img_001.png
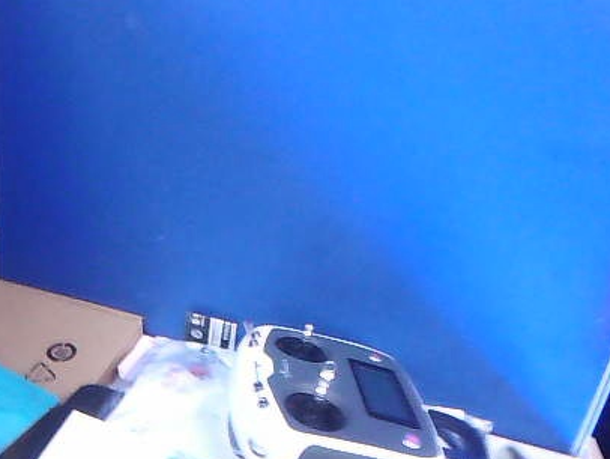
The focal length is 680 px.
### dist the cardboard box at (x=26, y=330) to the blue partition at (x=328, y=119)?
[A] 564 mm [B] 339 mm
[B]

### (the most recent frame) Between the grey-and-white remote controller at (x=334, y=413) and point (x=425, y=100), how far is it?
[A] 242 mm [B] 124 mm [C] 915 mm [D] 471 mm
[A]

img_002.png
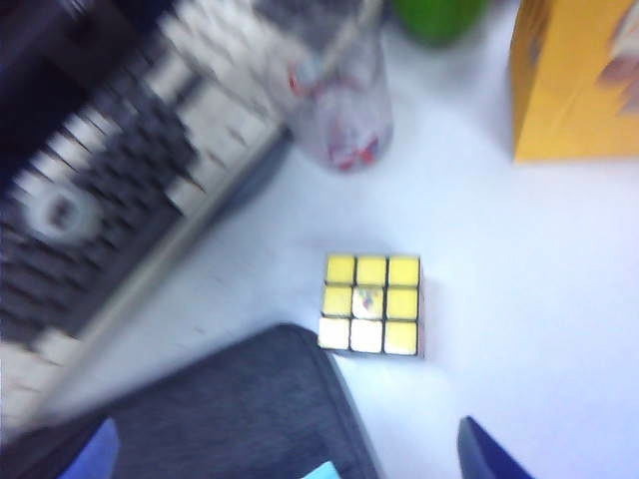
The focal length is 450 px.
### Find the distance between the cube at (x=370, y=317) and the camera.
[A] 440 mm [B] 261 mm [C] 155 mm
[B]

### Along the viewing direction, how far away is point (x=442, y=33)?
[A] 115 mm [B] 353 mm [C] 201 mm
[B]

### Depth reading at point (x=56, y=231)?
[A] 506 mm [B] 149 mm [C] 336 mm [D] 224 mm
[C]

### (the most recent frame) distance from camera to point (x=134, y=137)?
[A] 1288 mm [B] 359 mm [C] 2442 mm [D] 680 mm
[B]

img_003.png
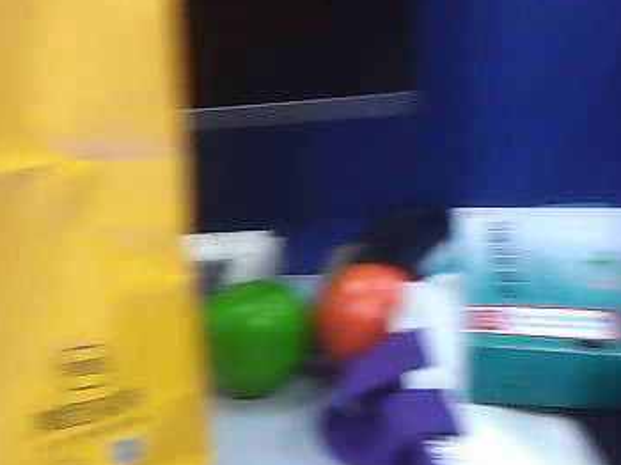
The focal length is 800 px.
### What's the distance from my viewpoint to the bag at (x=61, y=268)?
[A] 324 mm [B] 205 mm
[A]

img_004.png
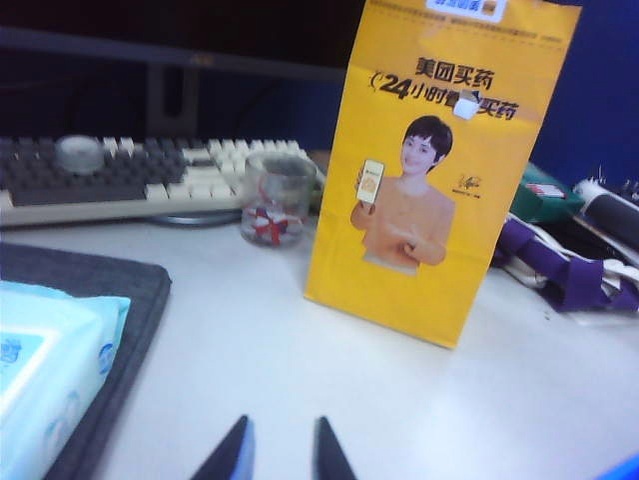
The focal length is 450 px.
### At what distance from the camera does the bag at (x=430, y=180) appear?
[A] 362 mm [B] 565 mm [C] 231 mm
[A]

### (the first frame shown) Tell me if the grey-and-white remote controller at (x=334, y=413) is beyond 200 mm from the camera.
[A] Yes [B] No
[A]

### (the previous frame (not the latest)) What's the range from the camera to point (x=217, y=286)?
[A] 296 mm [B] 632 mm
[B]

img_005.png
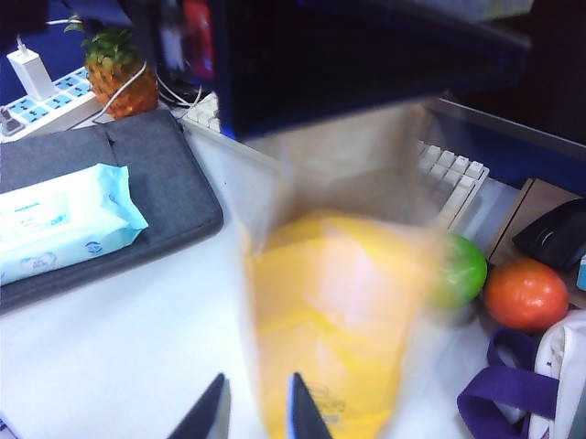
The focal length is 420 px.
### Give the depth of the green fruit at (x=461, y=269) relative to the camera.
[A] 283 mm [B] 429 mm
[B]

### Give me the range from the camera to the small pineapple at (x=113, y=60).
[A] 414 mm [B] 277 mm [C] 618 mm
[C]

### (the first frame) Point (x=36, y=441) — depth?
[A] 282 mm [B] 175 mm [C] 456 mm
[C]

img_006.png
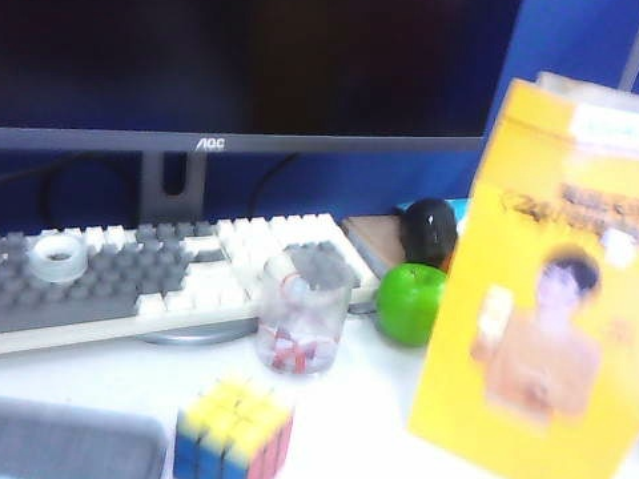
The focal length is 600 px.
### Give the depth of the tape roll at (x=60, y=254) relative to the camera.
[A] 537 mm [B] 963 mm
[A]

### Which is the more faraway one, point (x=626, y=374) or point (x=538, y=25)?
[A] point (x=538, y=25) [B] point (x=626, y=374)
[A]

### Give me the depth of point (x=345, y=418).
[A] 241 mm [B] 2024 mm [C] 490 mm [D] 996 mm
[C]

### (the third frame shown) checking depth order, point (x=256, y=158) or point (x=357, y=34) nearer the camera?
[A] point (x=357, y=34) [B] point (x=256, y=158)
[A]

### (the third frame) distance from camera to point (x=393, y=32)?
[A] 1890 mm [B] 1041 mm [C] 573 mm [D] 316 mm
[C]

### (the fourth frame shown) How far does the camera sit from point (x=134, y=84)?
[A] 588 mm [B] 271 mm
[A]

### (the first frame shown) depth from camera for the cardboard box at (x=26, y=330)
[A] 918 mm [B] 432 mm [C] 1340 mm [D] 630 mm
[D]

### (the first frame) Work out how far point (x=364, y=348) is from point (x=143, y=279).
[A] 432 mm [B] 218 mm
[B]

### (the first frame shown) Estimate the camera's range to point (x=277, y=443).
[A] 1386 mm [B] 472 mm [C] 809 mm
[B]

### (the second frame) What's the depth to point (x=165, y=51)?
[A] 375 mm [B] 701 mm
[A]

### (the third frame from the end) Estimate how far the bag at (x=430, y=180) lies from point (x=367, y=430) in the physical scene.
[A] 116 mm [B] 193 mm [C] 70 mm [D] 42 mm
[B]

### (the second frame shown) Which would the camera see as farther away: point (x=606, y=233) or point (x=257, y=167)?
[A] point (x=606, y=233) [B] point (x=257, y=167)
[B]

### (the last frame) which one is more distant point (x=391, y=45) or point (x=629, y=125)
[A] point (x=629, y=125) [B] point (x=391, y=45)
[B]

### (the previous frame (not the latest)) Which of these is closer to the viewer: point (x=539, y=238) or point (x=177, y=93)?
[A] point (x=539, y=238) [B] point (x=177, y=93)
[A]

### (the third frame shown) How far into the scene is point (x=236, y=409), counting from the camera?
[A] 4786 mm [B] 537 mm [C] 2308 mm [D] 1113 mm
[B]

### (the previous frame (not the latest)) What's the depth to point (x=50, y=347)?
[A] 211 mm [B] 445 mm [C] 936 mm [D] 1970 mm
[B]

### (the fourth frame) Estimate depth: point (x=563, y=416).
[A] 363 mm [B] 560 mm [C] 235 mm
[A]

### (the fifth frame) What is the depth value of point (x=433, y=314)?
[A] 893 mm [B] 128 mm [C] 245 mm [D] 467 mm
[D]

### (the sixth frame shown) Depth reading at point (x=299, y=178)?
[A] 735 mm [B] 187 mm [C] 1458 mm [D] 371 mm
[A]

